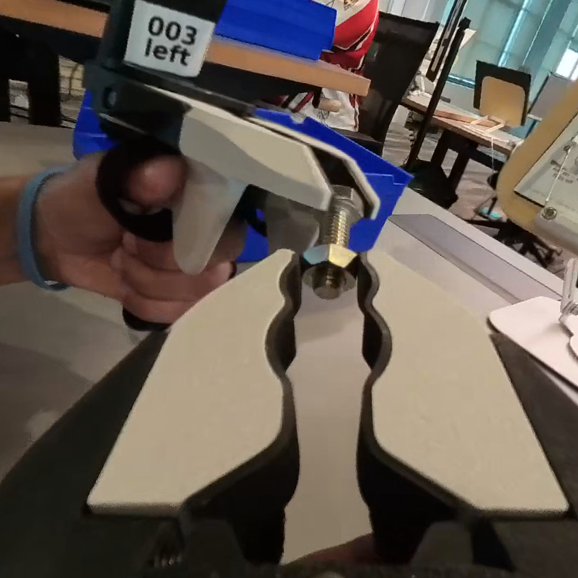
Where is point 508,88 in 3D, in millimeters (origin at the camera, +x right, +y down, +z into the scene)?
(1295, -1168, 2533)

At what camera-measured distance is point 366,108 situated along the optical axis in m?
1.693

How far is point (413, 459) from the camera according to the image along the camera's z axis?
6.8 cm

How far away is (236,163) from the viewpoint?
0.146m

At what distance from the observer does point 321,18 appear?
91.7 cm

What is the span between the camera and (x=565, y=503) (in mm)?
60

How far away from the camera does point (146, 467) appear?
0.070 metres

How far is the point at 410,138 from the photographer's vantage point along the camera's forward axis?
4582 millimetres

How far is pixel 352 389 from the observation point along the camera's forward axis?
0.329 metres

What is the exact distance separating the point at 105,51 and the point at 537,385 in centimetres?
23.8

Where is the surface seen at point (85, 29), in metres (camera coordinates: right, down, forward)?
(-0.260, -0.340, 0.625)

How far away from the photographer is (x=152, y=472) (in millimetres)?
69

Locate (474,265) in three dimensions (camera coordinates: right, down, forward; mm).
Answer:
(256, -32, 597)
